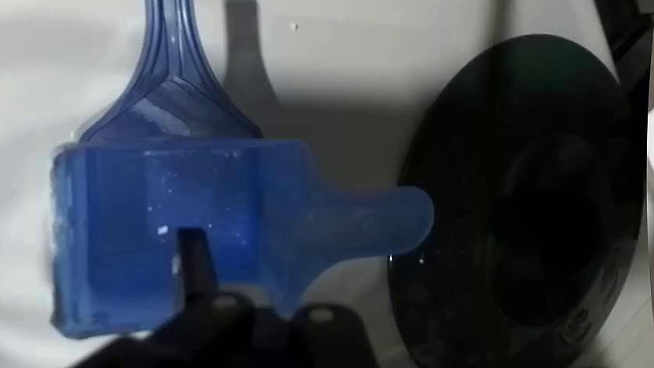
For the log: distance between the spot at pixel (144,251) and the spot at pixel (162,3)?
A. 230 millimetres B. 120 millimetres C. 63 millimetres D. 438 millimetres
B
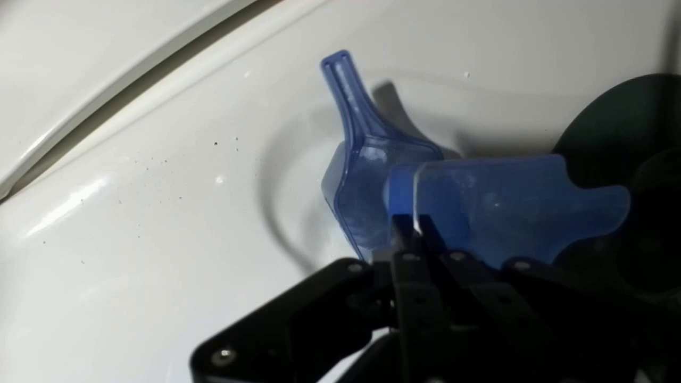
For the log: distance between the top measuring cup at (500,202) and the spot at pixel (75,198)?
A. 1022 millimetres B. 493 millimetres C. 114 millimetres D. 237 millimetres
D
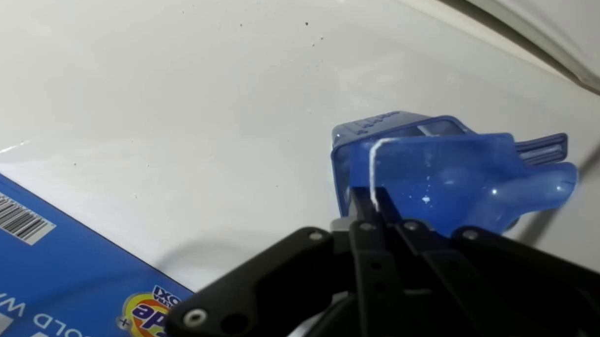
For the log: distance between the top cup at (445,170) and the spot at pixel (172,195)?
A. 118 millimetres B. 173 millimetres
B
